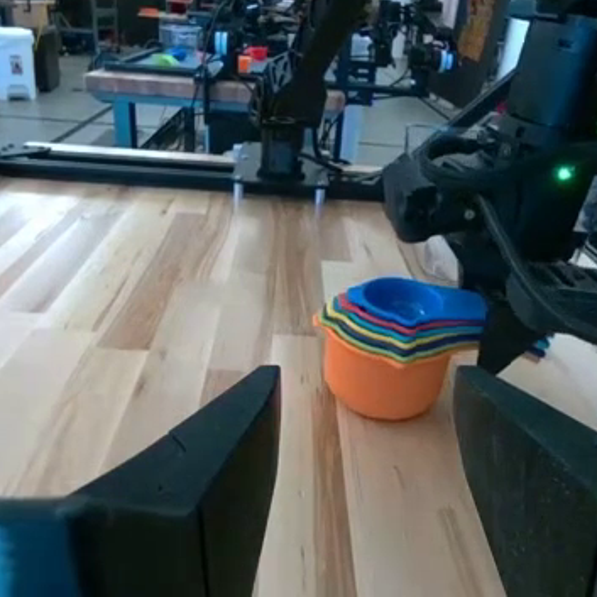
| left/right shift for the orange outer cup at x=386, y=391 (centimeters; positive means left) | -2.7 |
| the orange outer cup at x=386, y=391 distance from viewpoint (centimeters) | 34.0 |
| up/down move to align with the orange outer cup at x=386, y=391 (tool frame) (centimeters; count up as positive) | -11.5 |
